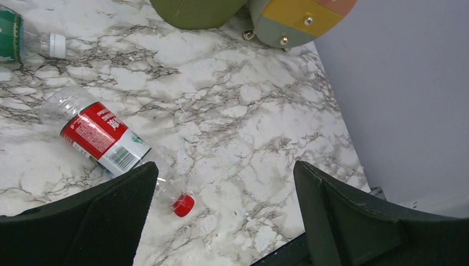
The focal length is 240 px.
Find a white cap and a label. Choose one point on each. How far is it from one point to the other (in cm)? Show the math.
White cap: pixel (57, 52), depth ≈ 31.3 cm
Label: pixel (97, 133), depth ≈ 28.9 cm
Difference in the image plane ≈ 12.6 cm
Depth difference = 31.3 - 28.9 = 2.4 cm
Distance = √(difference in the image plane² + depth difference²) = √(12.6² + 2.4²) = 12.8 cm
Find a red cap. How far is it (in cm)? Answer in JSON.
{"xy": [183, 206], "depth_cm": 34.1}
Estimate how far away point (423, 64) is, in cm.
64.1
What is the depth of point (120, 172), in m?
0.299
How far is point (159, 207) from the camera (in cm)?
36.3
